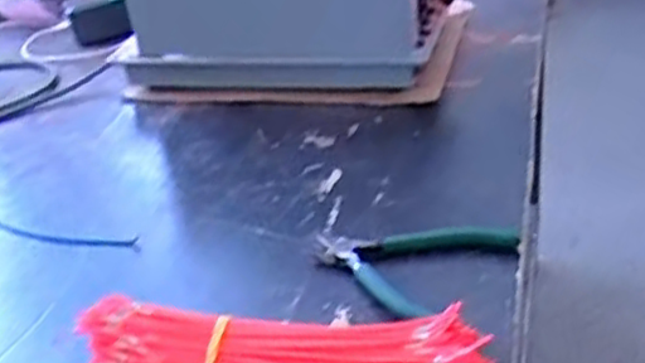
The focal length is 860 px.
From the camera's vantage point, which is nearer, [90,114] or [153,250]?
[153,250]

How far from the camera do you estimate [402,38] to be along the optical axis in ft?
2.770

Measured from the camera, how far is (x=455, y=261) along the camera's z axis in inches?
24.05

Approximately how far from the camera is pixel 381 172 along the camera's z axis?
75.2cm

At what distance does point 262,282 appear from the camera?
24.99 inches

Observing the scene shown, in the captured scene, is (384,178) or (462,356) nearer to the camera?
(462,356)

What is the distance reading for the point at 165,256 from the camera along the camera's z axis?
68.3 cm

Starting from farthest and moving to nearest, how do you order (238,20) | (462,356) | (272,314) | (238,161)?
(238,20) → (238,161) → (272,314) → (462,356)

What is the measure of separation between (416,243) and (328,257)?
6.6 centimetres

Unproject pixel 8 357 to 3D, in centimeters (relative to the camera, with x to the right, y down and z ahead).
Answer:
(-22.1, 12.4, 60.0)

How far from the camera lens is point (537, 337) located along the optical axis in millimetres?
1257

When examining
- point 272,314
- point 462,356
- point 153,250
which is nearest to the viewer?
point 462,356

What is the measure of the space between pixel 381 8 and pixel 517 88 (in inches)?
6.77

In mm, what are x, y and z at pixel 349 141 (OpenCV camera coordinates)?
(25, -37, 803)

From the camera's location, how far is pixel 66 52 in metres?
1.084

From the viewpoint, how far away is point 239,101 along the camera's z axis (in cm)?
92.7

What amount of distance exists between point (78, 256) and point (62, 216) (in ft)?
0.223

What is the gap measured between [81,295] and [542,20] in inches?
28.65

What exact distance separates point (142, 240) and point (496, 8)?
0.635 m

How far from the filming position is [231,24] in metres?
0.894

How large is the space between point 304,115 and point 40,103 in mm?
297

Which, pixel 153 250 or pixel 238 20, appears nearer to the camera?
pixel 153 250

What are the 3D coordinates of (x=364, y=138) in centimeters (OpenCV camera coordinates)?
(4.0, -4.0, 81.0)
